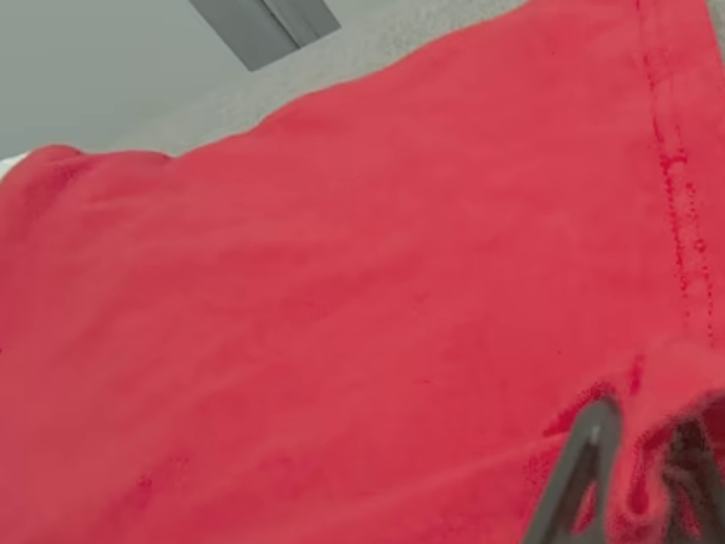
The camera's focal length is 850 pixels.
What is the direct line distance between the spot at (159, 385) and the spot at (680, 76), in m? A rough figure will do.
0.14 m
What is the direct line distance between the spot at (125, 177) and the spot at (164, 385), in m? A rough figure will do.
0.10 m
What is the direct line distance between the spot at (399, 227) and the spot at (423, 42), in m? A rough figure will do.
0.10 m
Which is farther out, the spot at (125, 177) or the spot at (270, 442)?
The spot at (125, 177)
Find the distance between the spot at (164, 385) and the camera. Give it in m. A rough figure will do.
0.21 m
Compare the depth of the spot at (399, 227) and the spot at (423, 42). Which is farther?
The spot at (423, 42)
